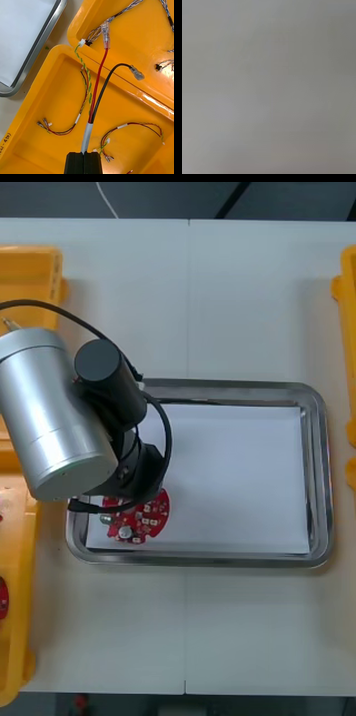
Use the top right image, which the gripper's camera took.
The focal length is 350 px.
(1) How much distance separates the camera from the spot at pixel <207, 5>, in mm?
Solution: around 111mm
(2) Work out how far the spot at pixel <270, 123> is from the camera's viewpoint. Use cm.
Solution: around 12.4cm
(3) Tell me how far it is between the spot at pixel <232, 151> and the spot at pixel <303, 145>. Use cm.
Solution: around 2.6cm
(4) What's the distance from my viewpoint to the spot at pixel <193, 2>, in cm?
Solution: around 11.0cm
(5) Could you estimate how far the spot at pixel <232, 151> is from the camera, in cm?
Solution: around 12.4cm
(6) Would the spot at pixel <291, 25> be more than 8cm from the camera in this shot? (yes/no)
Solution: yes
